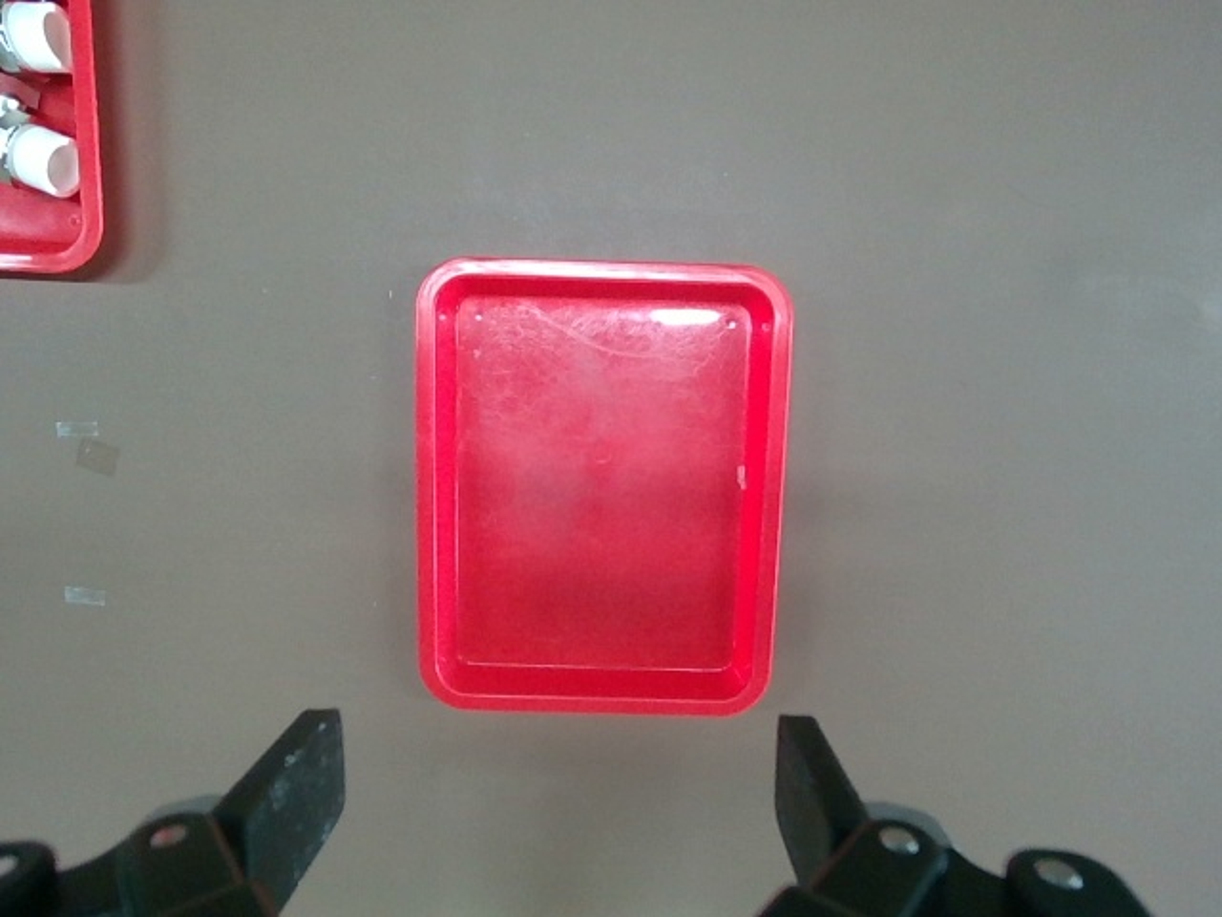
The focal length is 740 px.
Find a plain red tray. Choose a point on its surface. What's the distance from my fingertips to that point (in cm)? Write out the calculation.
Where the fingertips would meet: pixel (567, 730), depth ≈ 16.4 cm
Plain red tray: pixel (604, 402), depth ≈ 55.7 cm
Forward = object depth − fingertip depth = 55.7 − 16.4 = 39.3 cm
Right of the fingertips ≈ 0.2 cm
Down from the fingertips ≈ -10.4 cm
Total distance = √(forward² + right² + down²) = √(39.3² + 0.2² + (-10.4)²) = 40.7 cm
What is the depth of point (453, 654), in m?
0.575
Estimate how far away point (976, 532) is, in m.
0.574
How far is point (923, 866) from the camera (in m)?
0.099
